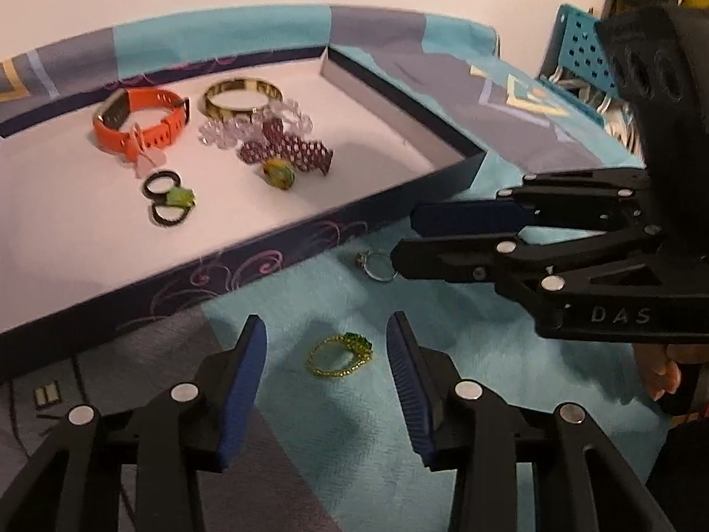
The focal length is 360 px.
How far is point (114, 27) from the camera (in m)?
0.269
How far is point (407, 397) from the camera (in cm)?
8.8
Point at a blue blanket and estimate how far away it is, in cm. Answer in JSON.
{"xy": [385, 518], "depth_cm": 9.7}
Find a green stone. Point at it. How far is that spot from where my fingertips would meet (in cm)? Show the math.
Where the fingertips would meet: pixel (324, 326), depth ~ 13.1 cm
Green stone: pixel (341, 355), depth ~ 14.1 cm
Ahead = object depth - fingertip depth = 14.1 - 13.1 = 1.0 cm
Right of the fingertips ~ 0.7 cm
Down from the fingertips ~ 1.6 cm
Straight-line distance = sqrt(ahead**2 + right**2 + down**2) = sqrt(1.0**2 + 0.7**2 + 1.6**2) = 2.0 cm
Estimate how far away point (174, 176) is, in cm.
19.2
